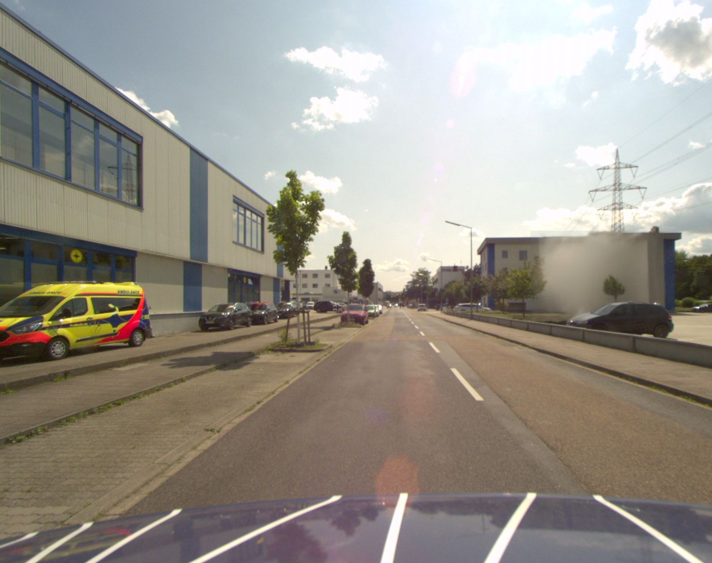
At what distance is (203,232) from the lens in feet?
80.0

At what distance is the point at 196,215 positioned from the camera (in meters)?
23.7

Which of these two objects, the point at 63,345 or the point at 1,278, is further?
the point at 1,278

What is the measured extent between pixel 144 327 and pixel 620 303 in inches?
2681

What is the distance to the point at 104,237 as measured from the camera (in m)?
16.9

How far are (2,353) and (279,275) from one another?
88.5 ft

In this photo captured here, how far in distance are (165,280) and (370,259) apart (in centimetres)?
2267

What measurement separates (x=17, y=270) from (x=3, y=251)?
25.4 ft

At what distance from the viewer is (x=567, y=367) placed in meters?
9.17

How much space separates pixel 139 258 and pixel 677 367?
21296 millimetres

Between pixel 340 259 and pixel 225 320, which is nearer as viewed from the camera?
pixel 225 320

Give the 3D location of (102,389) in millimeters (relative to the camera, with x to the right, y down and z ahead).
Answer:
(-4580, 2016, 7555)

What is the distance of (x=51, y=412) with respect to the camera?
6160 millimetres

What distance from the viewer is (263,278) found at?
3474cm

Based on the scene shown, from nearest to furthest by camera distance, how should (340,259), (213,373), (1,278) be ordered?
(213,373)
(1,278)
(340,259)

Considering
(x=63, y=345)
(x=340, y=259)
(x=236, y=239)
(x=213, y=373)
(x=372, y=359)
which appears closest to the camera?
(x=213, y=373)

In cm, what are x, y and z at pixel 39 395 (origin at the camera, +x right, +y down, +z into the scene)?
(-529, 197, 711)

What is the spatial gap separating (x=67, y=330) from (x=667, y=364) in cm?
1670

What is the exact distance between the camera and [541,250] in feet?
203

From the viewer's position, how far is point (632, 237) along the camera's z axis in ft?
190

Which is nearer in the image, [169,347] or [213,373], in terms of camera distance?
[213,373]

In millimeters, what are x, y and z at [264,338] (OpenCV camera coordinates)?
(-3929, 2585, 17474)

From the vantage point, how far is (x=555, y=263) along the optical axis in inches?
2404
